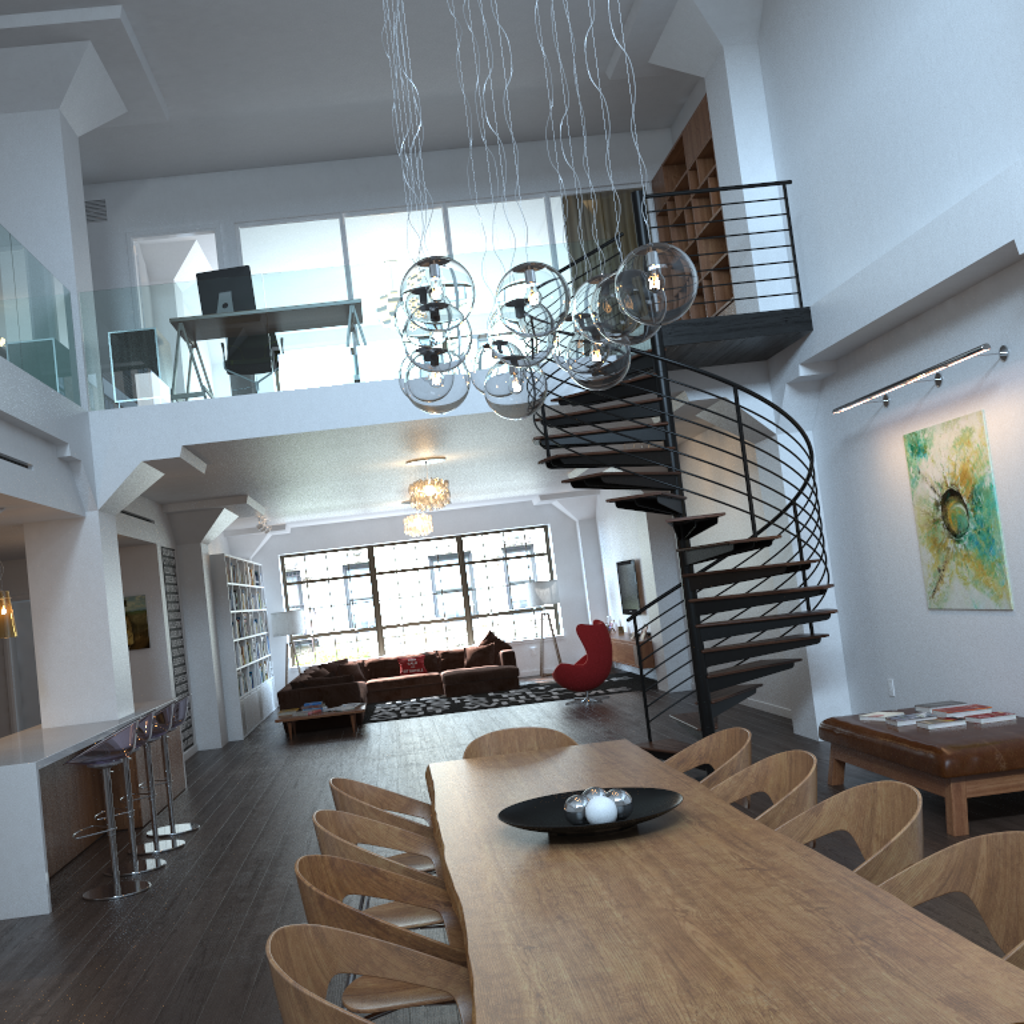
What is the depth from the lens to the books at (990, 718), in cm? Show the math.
Edge pixels: (966, 720), (1016, 716)
Real size across the view ≈ 29.5 cm
Size in pixels = √((1016 - 966)² + (720 - 716)²) = 50 px
Focal length ≈ 1180 px
Depth = focal length × real size / size in pixels = 1180 × 29.5 / 50 = 696.2 cm
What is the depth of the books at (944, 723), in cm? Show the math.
Edge pixels: (916, 723), (966, 723)
Real size across the view ≈ 28.8 cm
Size in pixels = 966 - 916 = 50 px
Depth = focal length × real size / size in pixels = 1180 × 28.8 / 50 = 679.7 cm
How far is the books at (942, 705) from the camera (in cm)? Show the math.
Edge pixels: (914, 709), (964, 702)
Real size across the view ≈ 31.8 cm
Size in pixels = √((964 - 914)² + (709 - 702)²) = 50 px
Depth = focal length × real size / size in pixels = 1180 × 31.8 / 50 = 750.5 cm
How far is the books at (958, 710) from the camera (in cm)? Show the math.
Edge pixels: (932, 712), (992, 710)
Real size across the view ≈ 36.2 cm
Size in pixels = √((992 - 932)² + (712 - 710)²) = 60 px
Depth = focal length × real size / size in pixels = 1180 × 36.2 / 60 = 711.9 cm
